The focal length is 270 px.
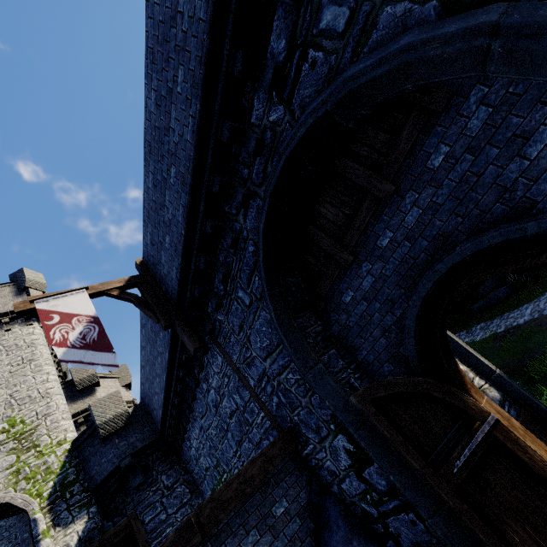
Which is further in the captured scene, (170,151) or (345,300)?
(170,151)

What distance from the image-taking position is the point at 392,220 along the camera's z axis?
441 cm

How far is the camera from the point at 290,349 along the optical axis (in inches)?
203

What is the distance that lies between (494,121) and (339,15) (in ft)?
7.43

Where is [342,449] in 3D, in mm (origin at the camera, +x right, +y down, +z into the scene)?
(1286, 3284, 5113)

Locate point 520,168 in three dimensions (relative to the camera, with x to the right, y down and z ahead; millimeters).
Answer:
(2893, -1228, 3209)

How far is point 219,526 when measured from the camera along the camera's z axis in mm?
4906

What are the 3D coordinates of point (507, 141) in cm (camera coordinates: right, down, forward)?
(276, -156, 323)

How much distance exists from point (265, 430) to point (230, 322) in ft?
9.42

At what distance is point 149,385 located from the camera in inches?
502

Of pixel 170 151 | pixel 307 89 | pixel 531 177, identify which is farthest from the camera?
pixel 170 151

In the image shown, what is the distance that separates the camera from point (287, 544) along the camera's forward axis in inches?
197

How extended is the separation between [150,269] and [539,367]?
45.3 ft

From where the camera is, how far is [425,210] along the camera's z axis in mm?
4035

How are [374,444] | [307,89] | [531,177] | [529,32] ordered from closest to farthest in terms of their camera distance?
[529,32], [531,177], [307,89], [374,444]

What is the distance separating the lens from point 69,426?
14000mm

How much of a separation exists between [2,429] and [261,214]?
681 inches

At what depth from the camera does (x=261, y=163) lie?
488cm

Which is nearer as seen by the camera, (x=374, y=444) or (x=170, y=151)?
(x=374, y=444)

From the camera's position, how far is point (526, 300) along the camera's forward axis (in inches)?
598

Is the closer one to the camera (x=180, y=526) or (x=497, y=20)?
(x=497, y=20)

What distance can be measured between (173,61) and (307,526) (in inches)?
366

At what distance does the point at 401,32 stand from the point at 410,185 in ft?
6.07
